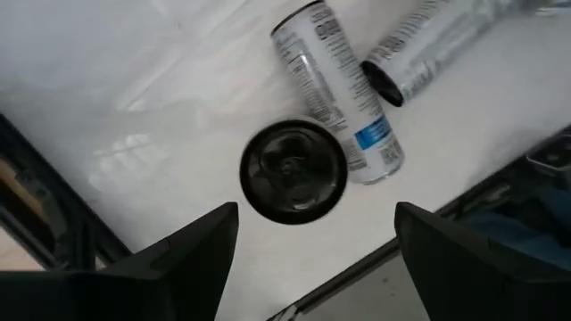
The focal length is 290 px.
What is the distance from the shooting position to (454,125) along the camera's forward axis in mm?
291

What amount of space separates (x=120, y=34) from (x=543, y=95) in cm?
41.5

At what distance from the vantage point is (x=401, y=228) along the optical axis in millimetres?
100

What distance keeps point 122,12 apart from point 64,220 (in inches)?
7.72

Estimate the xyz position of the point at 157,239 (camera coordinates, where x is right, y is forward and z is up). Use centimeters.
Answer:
(-14.1, 30.9, -8.2)

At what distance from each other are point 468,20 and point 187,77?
0.24m

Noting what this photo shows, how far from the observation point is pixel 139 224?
0.30m

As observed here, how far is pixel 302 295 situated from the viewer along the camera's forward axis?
32.6 cm

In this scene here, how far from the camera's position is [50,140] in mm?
281

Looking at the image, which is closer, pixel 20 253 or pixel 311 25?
pixel 311 25

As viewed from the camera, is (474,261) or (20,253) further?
(20,253)

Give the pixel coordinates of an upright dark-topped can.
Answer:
[293,171]

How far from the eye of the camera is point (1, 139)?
0.26 metres

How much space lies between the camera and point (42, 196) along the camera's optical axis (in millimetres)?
263

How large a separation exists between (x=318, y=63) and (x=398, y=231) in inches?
6.28

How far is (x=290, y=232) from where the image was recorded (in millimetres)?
310

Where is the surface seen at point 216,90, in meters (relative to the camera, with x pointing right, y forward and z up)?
(-0.069, 0.277, 0.070)
